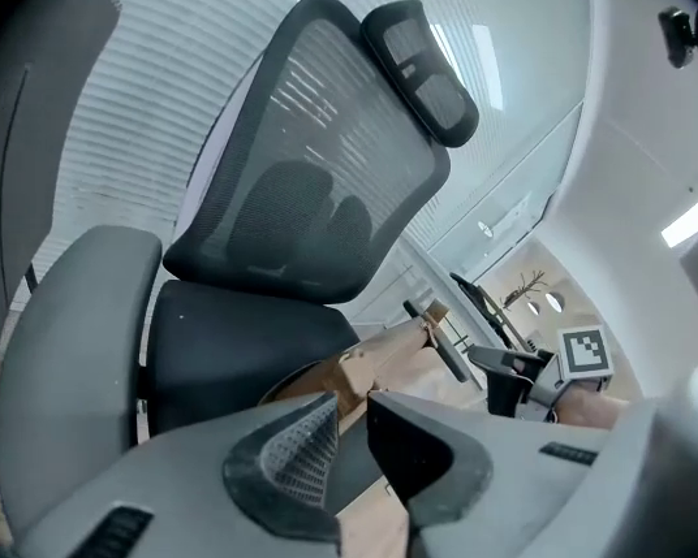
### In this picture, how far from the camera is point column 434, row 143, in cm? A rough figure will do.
43 centimeters.

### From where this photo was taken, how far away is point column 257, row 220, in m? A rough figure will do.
Close to 0.32 meters.

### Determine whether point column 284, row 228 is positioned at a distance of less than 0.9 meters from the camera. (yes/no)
yes

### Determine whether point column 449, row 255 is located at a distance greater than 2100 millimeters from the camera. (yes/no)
no

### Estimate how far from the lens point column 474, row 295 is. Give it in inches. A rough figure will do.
Somewhere near 35 inches.

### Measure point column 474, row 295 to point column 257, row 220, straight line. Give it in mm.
That's roughly 994 millimeters.

